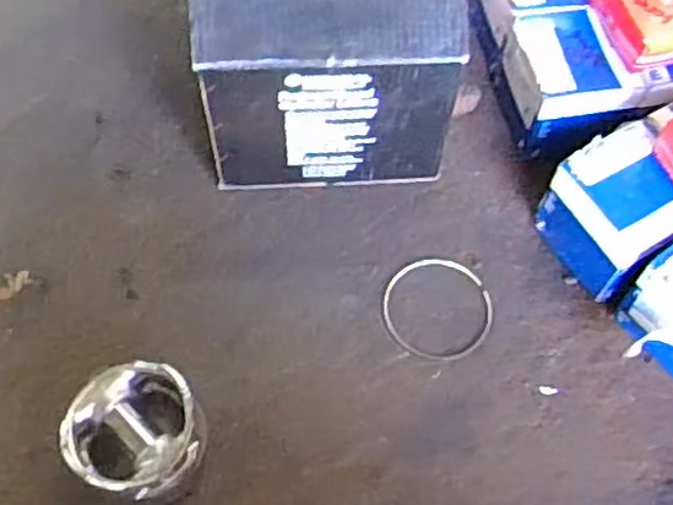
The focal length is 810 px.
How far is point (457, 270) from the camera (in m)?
0.724
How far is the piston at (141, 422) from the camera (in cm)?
62.0
